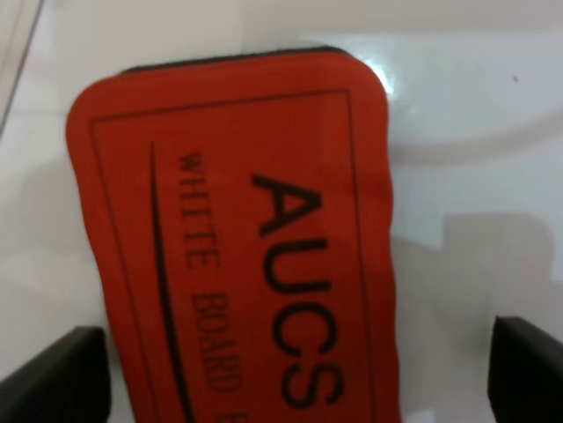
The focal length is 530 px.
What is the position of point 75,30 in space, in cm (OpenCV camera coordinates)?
(-4.2, -3.6, 10.8)

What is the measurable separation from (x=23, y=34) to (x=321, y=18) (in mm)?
60

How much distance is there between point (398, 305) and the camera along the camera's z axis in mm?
129

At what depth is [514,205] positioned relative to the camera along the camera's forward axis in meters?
0.120

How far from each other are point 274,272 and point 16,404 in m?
0.047

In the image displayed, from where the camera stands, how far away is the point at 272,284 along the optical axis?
100mm

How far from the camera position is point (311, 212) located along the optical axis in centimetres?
9.6

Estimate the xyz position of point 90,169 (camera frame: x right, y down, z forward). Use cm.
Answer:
(-3.4, -0.8, 9.4)

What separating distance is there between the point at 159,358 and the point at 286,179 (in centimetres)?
4.4

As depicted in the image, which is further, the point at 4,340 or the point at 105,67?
the point at 4,340

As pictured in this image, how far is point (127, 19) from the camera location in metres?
0.107

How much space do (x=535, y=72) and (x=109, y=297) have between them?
0.312ft

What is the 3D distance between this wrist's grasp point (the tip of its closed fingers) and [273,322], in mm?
20

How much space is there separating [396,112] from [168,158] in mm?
49

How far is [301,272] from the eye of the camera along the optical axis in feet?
0.326

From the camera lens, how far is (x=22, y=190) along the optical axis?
4.71 inches

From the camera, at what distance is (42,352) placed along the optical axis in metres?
0.104

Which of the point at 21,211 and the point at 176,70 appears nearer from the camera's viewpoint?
the point at 176,70

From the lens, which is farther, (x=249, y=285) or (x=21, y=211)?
(x=21, y=211)

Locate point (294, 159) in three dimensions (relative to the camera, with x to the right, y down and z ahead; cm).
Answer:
(0.2, -0.9, 9.3)

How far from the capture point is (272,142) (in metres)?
0.093

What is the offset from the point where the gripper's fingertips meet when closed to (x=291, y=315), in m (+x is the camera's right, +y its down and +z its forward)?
(-0.001, -0.010, -0.018)

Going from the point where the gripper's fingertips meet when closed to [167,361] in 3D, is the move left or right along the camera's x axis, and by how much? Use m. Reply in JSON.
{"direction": "left", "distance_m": 0.025}
